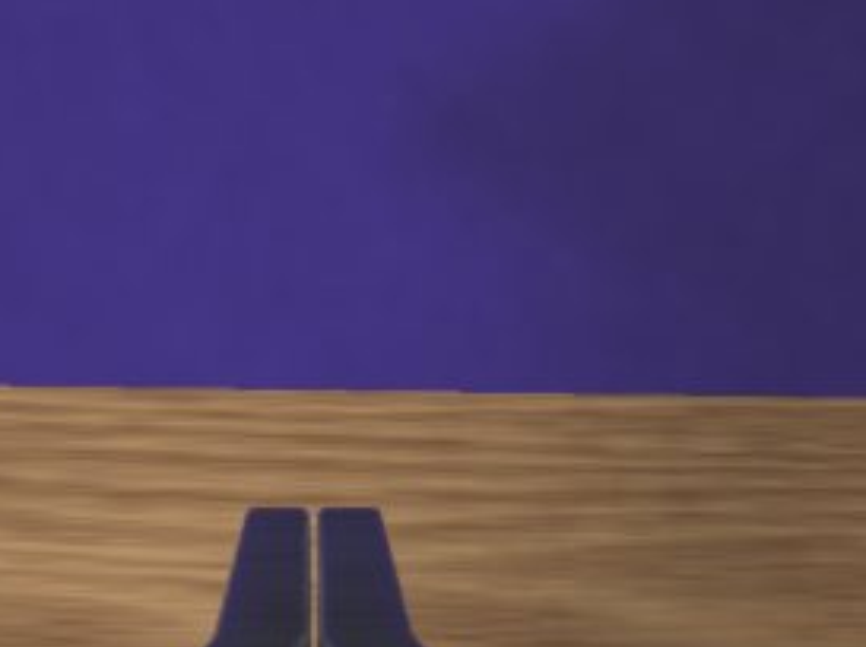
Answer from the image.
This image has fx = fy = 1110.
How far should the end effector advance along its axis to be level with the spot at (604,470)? About 78 millimeters.
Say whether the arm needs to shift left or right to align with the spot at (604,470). Right.
